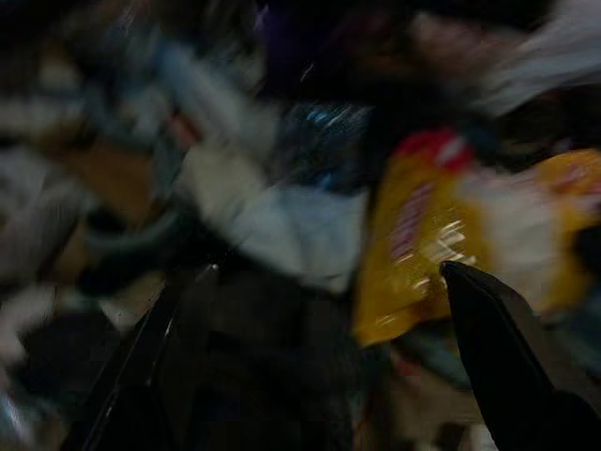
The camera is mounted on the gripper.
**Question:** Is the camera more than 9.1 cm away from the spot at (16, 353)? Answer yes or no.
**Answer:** Yes

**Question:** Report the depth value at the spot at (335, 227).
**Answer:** 16.4 cm

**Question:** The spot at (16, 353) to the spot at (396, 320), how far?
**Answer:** 16.4 cm

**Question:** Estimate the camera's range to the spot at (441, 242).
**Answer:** 14.0 cm

